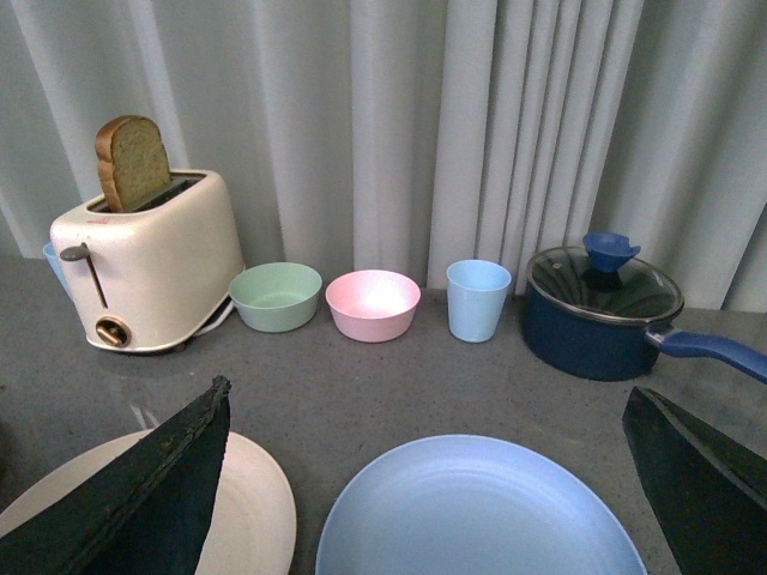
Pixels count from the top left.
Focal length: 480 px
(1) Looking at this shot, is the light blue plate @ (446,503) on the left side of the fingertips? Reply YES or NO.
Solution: NO
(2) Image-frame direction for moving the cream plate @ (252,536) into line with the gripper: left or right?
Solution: right
